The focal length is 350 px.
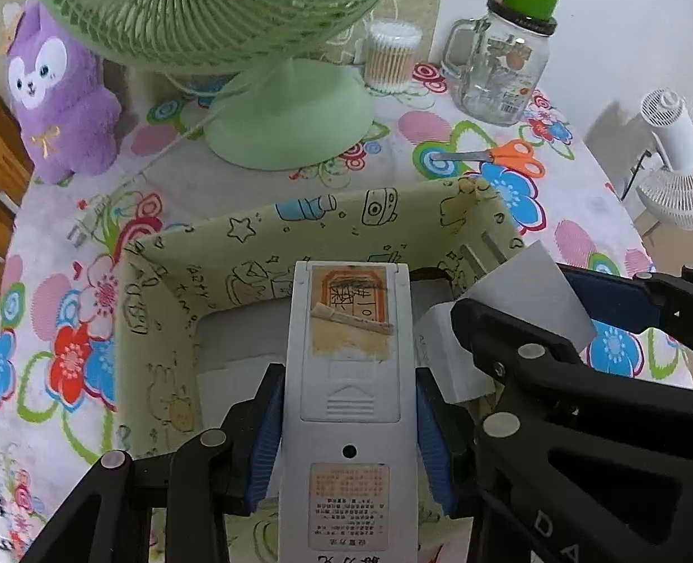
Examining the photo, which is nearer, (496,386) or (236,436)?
(236,436)

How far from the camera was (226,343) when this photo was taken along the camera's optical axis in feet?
0.703

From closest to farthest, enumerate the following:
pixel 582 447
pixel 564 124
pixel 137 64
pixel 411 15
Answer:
pixel 582 447 < pixel 137 64 < pixel 411 15 < pixel 564 124

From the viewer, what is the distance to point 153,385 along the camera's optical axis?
5.42 inches

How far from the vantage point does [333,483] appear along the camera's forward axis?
0.093 metres

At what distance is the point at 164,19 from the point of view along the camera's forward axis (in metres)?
0.121

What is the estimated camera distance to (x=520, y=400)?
6.7 cm

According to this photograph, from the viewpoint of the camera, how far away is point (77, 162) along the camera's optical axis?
0.265 metres

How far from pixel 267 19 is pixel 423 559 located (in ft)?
1.098

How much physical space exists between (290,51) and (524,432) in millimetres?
232

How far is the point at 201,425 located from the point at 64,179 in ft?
1.105

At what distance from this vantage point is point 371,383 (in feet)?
0.350

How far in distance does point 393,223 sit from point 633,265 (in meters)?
0.293

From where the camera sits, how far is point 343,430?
0.330ft

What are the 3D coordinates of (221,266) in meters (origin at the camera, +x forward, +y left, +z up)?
(0.168, 0.064, 0.008)

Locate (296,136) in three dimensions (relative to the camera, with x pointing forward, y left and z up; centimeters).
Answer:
(29.0, 4.5, 13.1)

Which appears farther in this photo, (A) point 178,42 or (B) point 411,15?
(B) point 411,15

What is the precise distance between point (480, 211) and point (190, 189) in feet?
0.797

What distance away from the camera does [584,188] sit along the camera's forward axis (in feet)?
0.997

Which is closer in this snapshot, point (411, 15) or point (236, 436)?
point (236, 436)

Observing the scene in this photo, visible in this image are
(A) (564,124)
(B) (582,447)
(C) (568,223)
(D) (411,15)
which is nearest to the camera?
(B) (582,447)

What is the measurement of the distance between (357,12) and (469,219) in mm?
141

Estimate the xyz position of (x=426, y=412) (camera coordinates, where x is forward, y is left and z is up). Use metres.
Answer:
(0.090, -0.022, -0.037)
